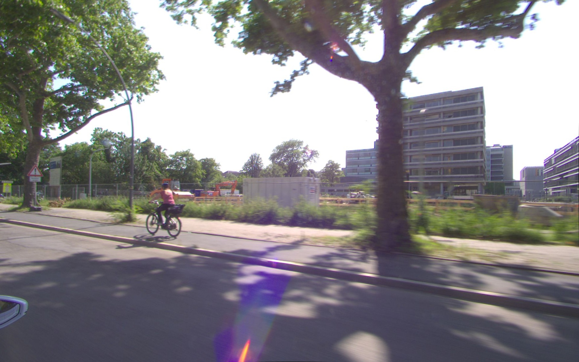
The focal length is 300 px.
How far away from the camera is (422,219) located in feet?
36.6

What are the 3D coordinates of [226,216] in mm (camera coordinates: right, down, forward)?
(-3241, 1451, 15101)

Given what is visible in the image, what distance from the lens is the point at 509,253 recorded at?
23.5 feet

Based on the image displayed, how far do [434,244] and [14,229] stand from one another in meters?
15.0

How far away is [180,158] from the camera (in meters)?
61.2

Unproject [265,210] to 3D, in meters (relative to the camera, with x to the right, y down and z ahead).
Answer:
(-1.14, 1.08, 13.92)

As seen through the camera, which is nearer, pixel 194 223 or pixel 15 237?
pixel 15 237

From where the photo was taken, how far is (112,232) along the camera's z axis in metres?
10.6

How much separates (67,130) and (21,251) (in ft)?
67.5

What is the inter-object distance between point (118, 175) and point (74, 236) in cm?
4252

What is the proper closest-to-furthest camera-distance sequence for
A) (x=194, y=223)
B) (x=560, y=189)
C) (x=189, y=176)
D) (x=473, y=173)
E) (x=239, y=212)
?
(x=560, y=189), (x=194, y=223), (x=239, y=212), (x=189, y=176), (x=473, y=173)

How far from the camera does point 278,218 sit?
1356 centimetres

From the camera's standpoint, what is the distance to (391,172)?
25.6ft

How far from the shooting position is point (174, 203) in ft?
31.9

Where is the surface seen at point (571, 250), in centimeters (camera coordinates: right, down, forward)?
(728, 159, 767)

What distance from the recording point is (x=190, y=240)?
9130 mm

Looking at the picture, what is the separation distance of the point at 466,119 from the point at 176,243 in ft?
284

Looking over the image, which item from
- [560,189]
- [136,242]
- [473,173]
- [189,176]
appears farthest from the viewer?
[473,173]

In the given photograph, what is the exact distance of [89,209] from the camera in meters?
20.2

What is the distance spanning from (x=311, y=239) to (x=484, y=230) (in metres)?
5.71

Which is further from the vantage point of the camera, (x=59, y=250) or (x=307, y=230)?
(x=307, y=230)

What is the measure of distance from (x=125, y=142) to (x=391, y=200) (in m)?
55.9

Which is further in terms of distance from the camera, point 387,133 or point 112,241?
point 112,241
